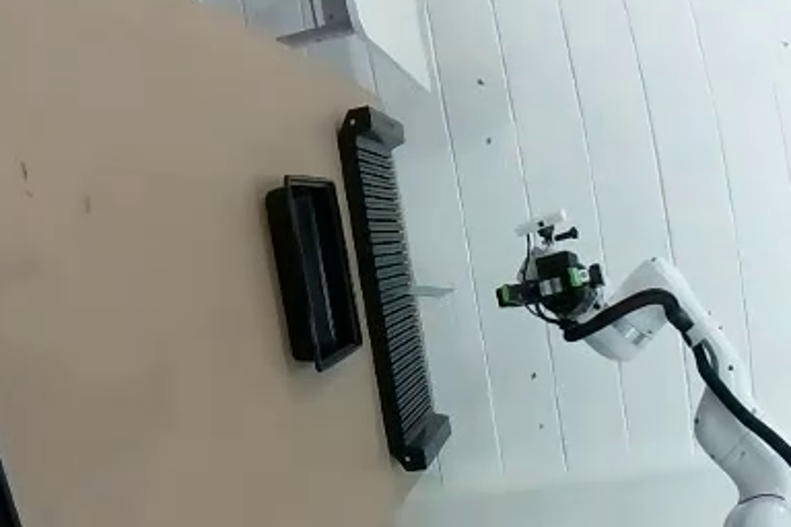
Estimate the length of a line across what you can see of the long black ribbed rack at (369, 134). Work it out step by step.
Physical size ≈ 47.4 cm
Edge pixels: (365, 107), (423, 469)
Size in pixels = sqrt((423 - 365)^2 + (469 - 107)^2) = 367 px
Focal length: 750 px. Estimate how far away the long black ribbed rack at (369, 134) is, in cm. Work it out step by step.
Distance from the camera = focal length * physical size / size in pixels = 750 * 47.4 / 367 = 96.9 cm
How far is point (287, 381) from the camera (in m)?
0.688
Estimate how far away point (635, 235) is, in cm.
198.8
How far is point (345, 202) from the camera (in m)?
0.907
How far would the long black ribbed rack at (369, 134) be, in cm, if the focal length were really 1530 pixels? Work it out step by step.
Distance from the camera = focal length * physical size / size in pixels = 1530 * 47.4 / 367 = 197.6 cm
